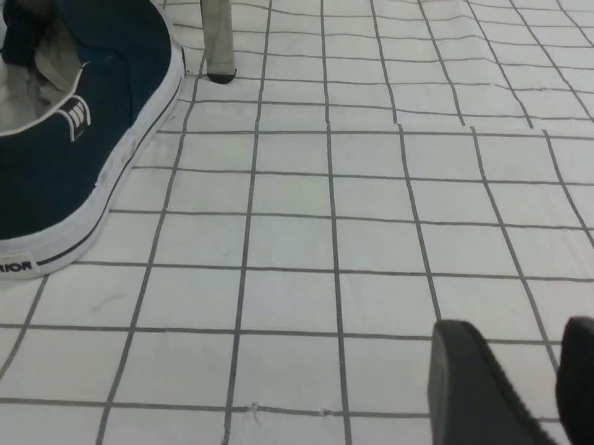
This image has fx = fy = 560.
how far away is point (585,88) from the camera in this shot
Round it. Reply in plain English.
The distance from the camera to point (585,88) is 0.50 m.
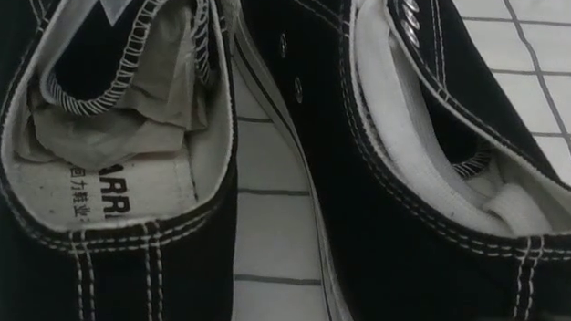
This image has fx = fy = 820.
how far away is point (486,310) from the camera in this shot
Round it. Reply in plain English.
The distance from the camera to point (486,310) is 0.19 m.
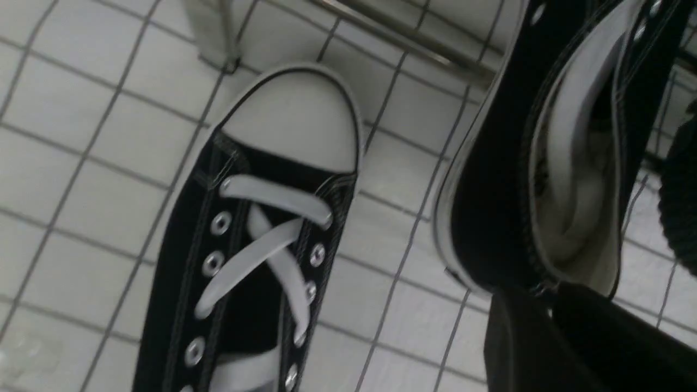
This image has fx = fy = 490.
how far away is point (120,247) from the camera in this shot
Round it. Reply in plain English.
The distance from the camera to point (120,247) is 0.27 m.
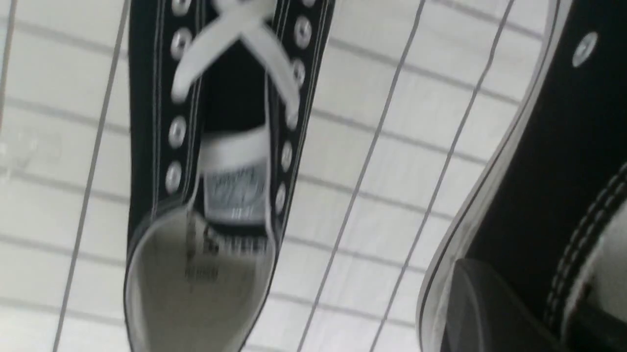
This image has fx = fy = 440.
how far away is point (292,296) from the camera in this shot
Round it. Reply in plain English.
The distance from the camera to point (292,296) is 0.27 m.
